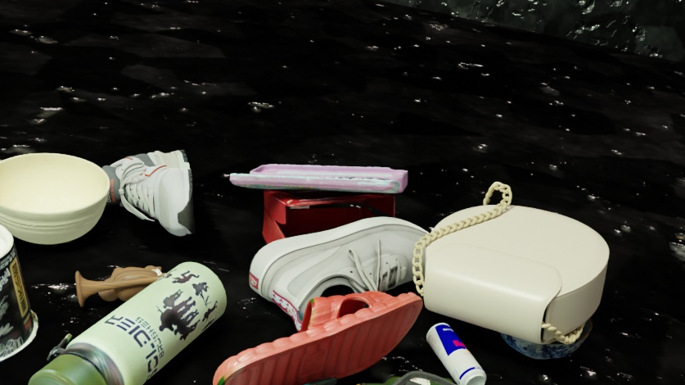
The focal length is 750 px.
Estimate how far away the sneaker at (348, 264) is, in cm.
92.1
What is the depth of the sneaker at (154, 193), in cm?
104.1
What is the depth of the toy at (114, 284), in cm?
86.8
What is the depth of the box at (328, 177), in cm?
98.8
